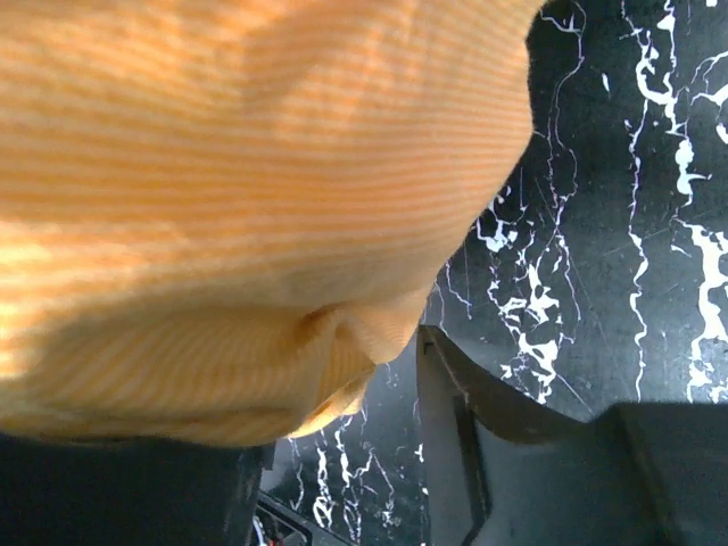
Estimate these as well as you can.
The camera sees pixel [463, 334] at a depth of 37 cm.
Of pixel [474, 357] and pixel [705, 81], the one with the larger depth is pixel [474, 357].
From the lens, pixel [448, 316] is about 38 cm away.
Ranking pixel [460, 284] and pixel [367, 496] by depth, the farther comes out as pixel [367, 496].
